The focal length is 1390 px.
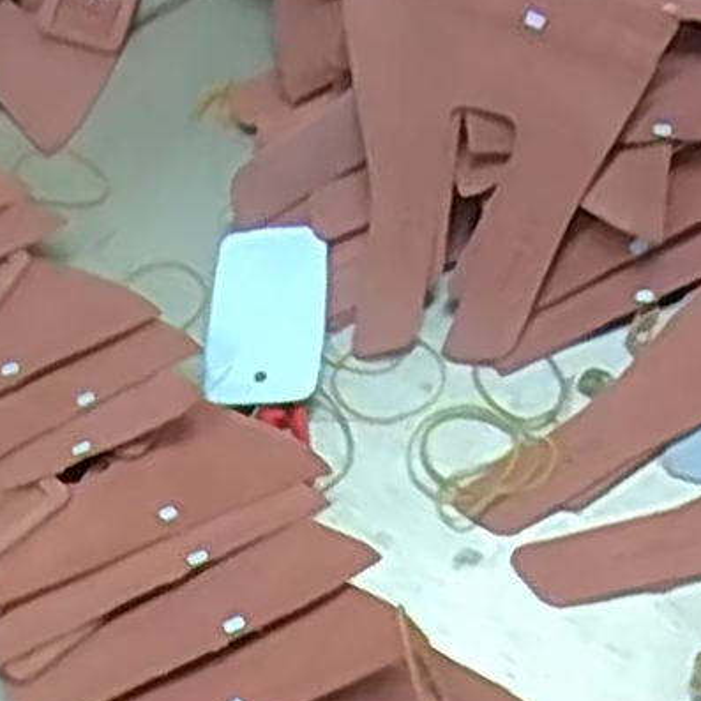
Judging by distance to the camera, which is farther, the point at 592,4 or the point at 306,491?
the point at 592,4

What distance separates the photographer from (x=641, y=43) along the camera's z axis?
0.64m

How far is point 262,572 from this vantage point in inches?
20.83

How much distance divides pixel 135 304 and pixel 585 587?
0.23 meters

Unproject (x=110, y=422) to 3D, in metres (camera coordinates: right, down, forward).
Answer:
(-0.101, 0.030, 0.578)

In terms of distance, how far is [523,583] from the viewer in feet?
1.84

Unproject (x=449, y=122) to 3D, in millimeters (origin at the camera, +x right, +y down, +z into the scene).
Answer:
(44, -103, 643)

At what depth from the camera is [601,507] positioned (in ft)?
1.91

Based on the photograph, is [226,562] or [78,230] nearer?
[226,562]

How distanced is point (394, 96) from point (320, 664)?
277 mm

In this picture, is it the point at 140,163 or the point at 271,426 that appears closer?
the point at 271,426

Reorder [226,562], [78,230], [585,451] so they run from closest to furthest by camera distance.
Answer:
[226,562]
[585,451]
[78,230]

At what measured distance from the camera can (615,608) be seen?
21.88 inches

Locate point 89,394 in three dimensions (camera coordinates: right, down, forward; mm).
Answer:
(-112, 19, 589)

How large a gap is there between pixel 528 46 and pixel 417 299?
0.398 feet

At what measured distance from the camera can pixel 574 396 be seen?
2.023 ft

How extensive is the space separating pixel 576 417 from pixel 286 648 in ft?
0.57

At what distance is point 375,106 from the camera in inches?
25.82

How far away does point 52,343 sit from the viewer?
603 millimetres

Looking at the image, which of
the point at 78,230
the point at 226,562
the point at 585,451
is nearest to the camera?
the point at 226,562

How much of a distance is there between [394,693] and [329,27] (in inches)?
13.56

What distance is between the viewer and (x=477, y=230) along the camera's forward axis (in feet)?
2.10

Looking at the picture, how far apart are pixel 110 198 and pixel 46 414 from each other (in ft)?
0.46
